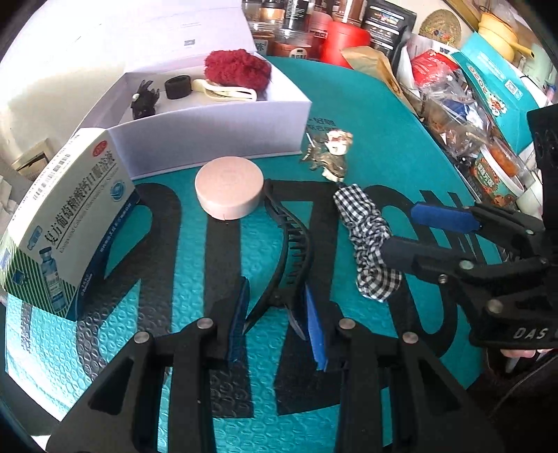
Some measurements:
Operator: So the gripper opens to 3in. Is the pink tin at (228, 192) too wide for it? Answer yes or no.
Robot: no
Operator: Judging by the photo, is the black clip at (289, 244) more to the left or more to the right than the small dark clip at (145, 99)?
Robot: right
Operator: So to get the red scrunchie to the pink tin at (228, 192), are we moving it closer to the camera or farther from the camera?
Robot: closer
Operator: To reach the red scrunchie, which vertical direction in the picture must the pink tin at (228, 192) travel?
Robot: up
Operator: In the wrist camera image, does the red scrunchie need to be moved right or left to be at the small dark clip at (145, 99)?
Robot: left
Operator: To land on the white box at (216, 146), should the red scrunchie move up or down on screen?
Robot: down
